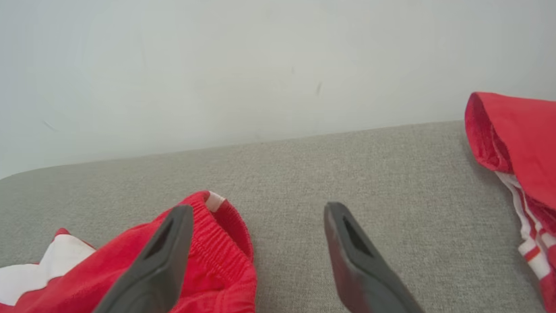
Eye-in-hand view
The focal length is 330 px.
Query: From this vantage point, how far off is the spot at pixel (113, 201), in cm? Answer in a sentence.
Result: Along the camera's viewing axis, the spot at pixel (113, 201) is 34.3 cm out.
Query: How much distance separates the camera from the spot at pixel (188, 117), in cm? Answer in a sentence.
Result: In this image, the depth of the spot at pixel (188, 117) is roughly 57.7 cm.
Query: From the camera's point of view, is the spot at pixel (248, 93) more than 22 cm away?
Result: yes
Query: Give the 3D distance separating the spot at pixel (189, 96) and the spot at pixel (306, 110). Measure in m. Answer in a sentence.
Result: From the spot at pixel (189, 96) to the spot at pixel (306, 110) it is 0.196 m.
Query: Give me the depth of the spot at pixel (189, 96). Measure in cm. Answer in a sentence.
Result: Seen from the camera, the spot at pixel (189, 96) lies at a depth of 55.3 cm.
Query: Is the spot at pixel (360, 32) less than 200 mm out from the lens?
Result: no
